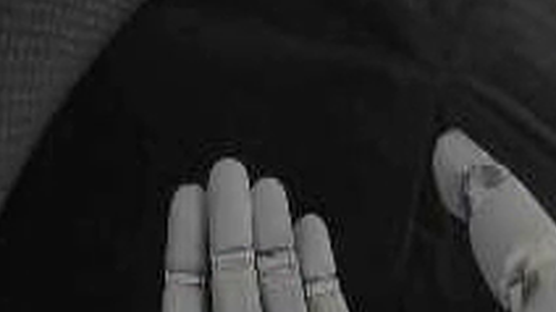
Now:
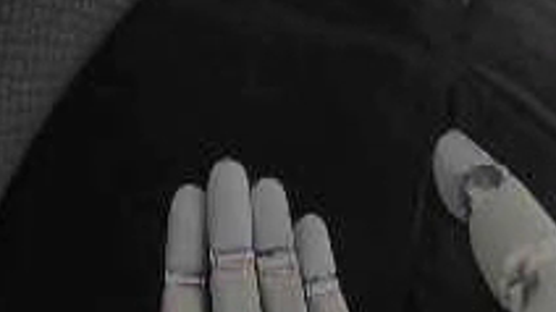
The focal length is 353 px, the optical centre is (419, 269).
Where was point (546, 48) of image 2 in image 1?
[537, 58]
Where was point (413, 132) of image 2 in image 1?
[405, 144]
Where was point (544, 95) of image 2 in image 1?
[535, 106]
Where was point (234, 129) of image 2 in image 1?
[224, 151]
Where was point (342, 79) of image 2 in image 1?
[332, 97]
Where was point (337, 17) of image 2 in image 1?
[326, 33]
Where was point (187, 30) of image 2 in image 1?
[176, 49]
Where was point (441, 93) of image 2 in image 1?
[433, 107]
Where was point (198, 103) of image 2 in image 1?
[187, 124]
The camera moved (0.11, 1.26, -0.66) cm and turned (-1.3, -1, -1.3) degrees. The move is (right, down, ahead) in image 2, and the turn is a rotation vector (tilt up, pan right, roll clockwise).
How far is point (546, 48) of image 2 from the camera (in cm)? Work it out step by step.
Match in image 1: (537, 58)
Lens distortion: too large to triangulate
Depth by eye: about 118.6 cm
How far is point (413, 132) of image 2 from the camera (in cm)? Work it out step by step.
Match in image 1: (405, 144)
Lens distortion: too large to triangulate
Depth by eye: about 77.7 cm
